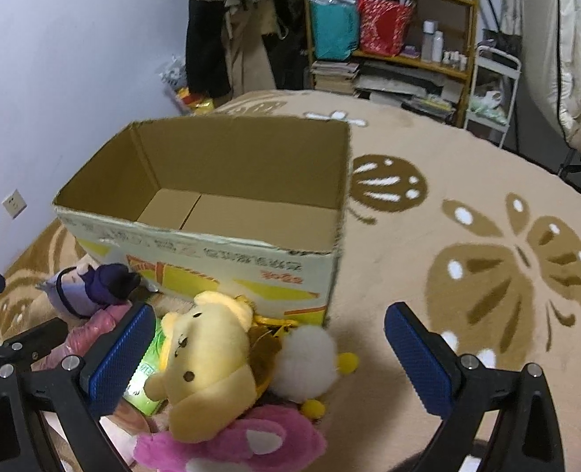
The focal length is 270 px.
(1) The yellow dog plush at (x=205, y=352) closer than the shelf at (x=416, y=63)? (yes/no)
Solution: Yes
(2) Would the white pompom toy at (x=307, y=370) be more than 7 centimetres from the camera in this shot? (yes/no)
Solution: Yes
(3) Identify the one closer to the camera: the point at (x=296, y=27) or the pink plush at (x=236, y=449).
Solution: The pink plush at (x=236, y=449) is in front.
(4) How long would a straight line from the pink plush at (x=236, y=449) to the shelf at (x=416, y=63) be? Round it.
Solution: Roughly 121 centimetres in a straight line.
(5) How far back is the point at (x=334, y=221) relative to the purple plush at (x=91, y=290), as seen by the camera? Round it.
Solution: Roughly 10 centimetres.
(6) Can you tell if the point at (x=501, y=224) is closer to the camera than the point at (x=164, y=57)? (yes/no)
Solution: Yes
